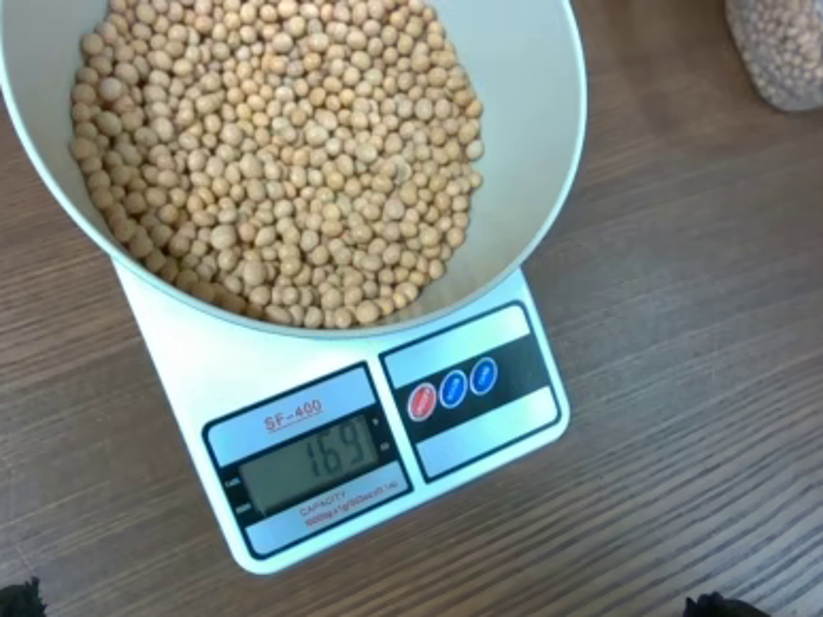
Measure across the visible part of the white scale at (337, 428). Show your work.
Actual size ≈ 15.0 cm
Edge pixels: (178, 426), (526, 288)
Apparent size = √((526 − 178)² + (426 − 288)²) = 374 px
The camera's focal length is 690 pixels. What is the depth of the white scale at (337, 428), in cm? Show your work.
Depth = focal length × actual size / apparent size = 690 × 15.0 / 374 = 27.7 cm
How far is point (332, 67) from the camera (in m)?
0.245
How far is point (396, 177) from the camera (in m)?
0.242
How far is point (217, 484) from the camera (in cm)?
25.4
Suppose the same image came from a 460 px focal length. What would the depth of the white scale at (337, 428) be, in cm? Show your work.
Depth = focal length × actual size / apparent size = 460 × 15.0 / 374 = 18.4 cm
